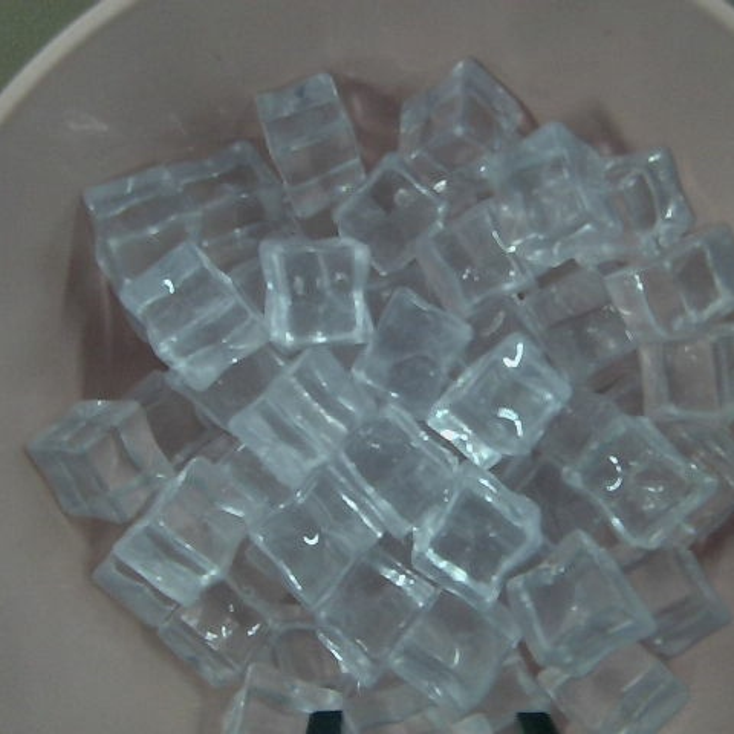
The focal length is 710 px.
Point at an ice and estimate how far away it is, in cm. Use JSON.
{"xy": [98, 457], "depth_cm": 16.4}
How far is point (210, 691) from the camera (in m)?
0.177
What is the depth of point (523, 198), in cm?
16.3
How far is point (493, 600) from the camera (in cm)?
16.6
